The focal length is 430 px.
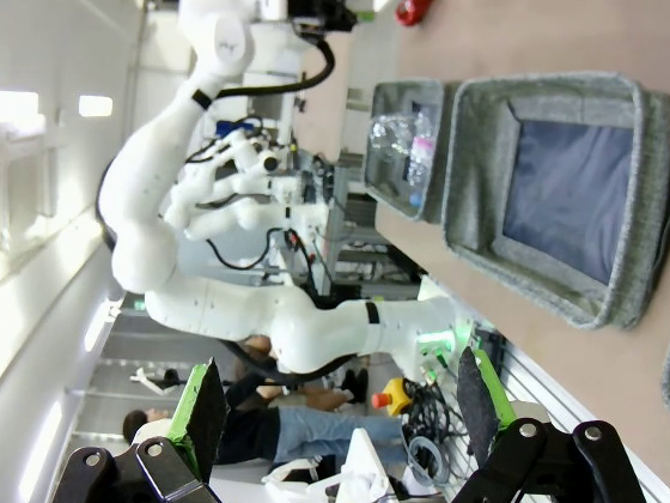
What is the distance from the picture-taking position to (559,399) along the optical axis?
608 mm

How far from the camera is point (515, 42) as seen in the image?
530mm

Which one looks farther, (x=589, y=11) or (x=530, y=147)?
(x=530, y=147)

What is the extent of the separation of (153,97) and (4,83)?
340.8cm

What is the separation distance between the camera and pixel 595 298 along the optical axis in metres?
0.382

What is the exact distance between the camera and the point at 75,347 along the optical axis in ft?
10.876

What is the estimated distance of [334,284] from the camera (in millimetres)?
2116

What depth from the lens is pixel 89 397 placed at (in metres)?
3.369

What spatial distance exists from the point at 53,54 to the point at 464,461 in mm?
3542

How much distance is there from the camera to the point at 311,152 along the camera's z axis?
2.265m

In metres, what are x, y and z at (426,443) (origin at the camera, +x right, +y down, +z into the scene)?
(0.213, 0.438, 0.925)

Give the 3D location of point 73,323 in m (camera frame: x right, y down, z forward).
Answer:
(-2.251, 0.629, 3.288)

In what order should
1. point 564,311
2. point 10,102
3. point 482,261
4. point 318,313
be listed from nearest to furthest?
point 564,311, point 482,261, point 318,313, point 10,102

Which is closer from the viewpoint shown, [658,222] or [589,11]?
[658,222]

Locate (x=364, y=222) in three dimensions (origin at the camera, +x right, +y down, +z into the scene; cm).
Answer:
(14.1, -14.0, 209.5)

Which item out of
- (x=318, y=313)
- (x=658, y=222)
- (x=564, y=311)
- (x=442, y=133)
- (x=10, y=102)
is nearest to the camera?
(x=658, y=222)

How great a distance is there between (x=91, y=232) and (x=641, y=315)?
435.7cm

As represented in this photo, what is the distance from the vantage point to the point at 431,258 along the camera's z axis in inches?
29.87

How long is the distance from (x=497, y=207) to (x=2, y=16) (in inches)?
110.94

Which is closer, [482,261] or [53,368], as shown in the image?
[482,261]

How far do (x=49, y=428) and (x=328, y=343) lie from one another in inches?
117.96

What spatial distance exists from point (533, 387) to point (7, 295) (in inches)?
109.18

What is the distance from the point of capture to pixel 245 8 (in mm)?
654
